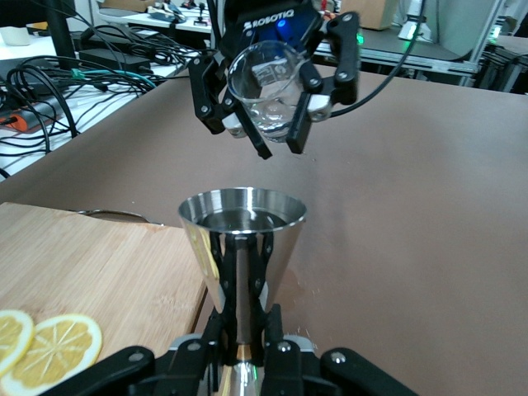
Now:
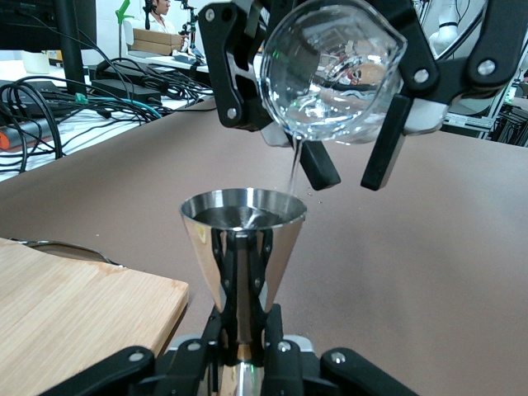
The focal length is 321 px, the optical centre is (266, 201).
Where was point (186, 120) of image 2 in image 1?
[180, 88]
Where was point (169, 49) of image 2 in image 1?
[143, 5]
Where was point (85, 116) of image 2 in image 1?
[83, 91]
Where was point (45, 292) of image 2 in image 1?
[113, 248]
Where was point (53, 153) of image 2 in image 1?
[68, 132]
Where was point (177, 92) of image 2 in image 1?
[165, 58]
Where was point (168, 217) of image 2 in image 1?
[187, 182]
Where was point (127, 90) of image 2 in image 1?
[118, 60]
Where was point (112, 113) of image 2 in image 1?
[108, 86]
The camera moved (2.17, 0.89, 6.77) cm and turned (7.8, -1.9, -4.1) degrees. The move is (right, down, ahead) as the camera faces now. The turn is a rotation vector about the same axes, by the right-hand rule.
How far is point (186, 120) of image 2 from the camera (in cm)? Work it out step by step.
In image 1: (180, 88)
Lens distortion: small
Corrected for the turn = (180, 88) rotated by (-7.8, 1.9, 4.1) degrees = (201, 131)
Parallax in x = 201 - 186 = 15 px
Pixels from centre = 201 - 266 = -65 px
Depth = (focal length × move right - pixels from centre × move ahead) / parallax = (321 × 2.17 - (-65) × 6.77) / 15 = (696.57 - (-440.05)) / 15 = 1136.62 / 15 = 75.8 cm
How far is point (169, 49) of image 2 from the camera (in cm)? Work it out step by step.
In image 1: (143, 5)
Lens distortion: small
Corrected for the turn = (143, 5) rotated by (-7.8, 1.9, 4.1) degrees = (175, 55)
Parallax in x = 175 - 169 = 6 px, too small to triangulate
Depth ≈ 211.5 cm
